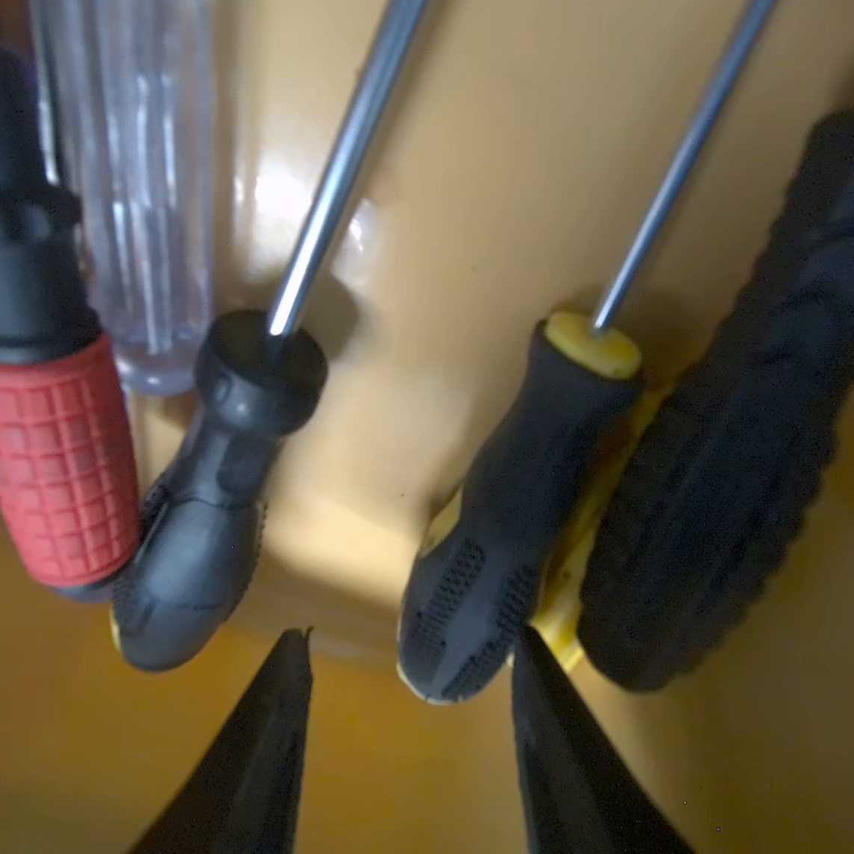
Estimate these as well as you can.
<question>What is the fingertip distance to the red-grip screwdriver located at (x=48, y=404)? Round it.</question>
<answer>about 0.07 m</answer>
